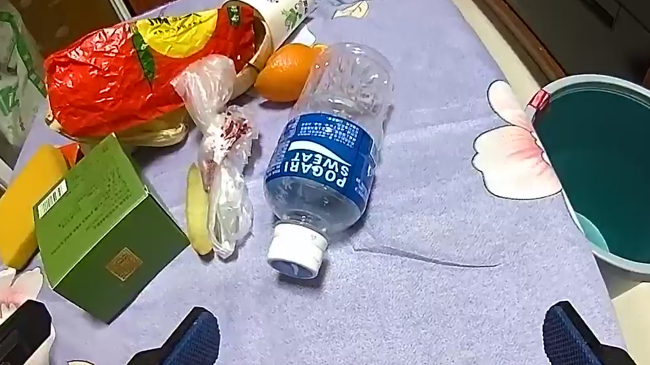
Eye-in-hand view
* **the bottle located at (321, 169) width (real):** 0.060 m
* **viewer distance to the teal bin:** 0.431 m
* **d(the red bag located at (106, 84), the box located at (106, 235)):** 0.121 m
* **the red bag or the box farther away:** the red bag
